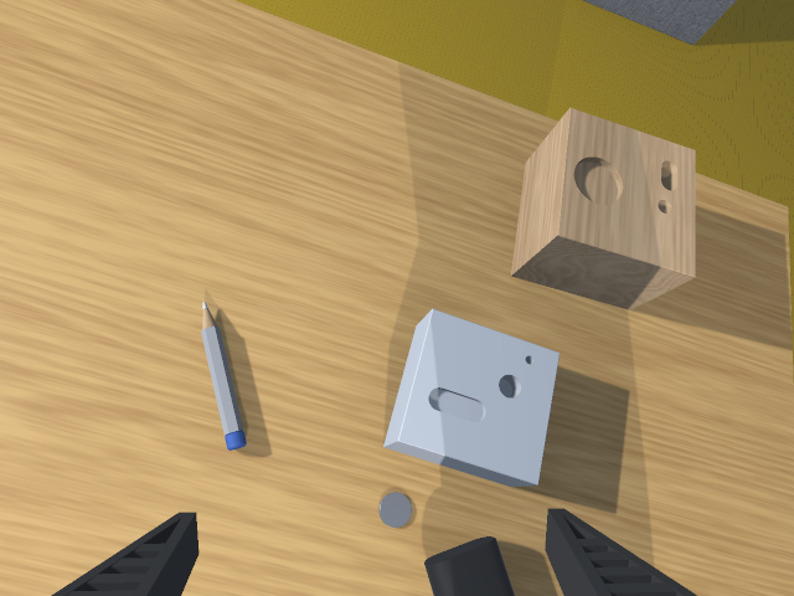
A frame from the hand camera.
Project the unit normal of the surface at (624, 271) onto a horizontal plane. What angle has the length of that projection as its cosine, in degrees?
0 degrees
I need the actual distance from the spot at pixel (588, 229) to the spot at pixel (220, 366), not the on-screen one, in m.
0.229 meters
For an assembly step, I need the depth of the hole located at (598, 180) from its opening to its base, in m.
0.006 meters
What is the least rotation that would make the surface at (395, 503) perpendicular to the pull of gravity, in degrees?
0 degrees
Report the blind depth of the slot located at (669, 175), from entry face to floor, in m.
0.007 meters
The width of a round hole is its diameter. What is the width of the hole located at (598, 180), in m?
0.034 meters
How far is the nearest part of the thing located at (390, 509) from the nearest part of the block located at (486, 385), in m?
0.022 meters
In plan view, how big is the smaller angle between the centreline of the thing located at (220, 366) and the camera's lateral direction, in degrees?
72 degrees
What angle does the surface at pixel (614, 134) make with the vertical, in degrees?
90 degrees
